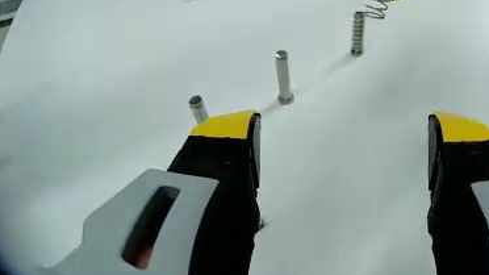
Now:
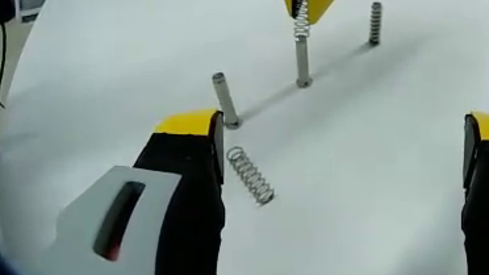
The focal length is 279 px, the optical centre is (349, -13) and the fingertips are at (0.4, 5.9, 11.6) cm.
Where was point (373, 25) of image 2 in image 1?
[356, 35]
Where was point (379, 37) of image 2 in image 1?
[362, 47]
